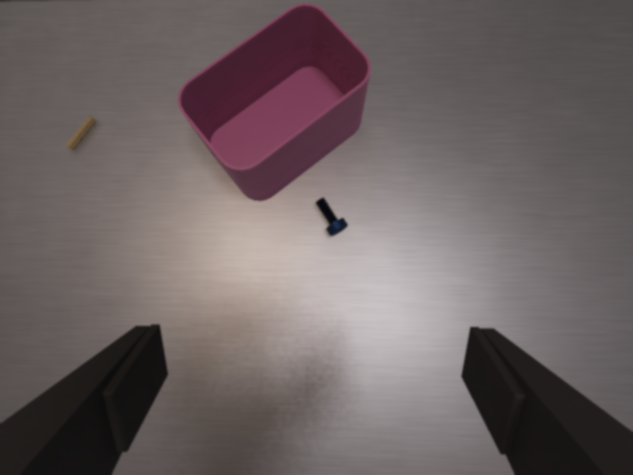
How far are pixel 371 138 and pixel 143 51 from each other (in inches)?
9.75

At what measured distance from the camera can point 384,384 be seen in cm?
31.6

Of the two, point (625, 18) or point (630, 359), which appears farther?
point (625, 18)

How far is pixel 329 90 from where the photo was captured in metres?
0.37

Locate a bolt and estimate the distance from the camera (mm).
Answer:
[331, 218], 331 mm

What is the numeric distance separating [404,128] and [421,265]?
133 millimetres

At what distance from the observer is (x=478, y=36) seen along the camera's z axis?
1.238 feet

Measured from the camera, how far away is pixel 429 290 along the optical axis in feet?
1.08

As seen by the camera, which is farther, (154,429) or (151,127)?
(151,127)

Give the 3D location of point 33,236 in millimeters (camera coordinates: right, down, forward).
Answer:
(-262, -1, 348)

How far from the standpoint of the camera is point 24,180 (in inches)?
14.13

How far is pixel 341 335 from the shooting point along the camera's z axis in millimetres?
324

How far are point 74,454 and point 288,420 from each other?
0.27 m

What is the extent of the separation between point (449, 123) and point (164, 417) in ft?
1.20

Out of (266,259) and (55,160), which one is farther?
(55,160)

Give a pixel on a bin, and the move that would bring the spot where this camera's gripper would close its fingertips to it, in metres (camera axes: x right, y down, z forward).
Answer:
[279, 100], offset (-0.036, -0.163, 0.266)

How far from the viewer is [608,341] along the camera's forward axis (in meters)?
0.32

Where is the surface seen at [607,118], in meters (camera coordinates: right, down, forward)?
(0.277, -0.113, 0.357)

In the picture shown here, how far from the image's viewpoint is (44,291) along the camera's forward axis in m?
0.34
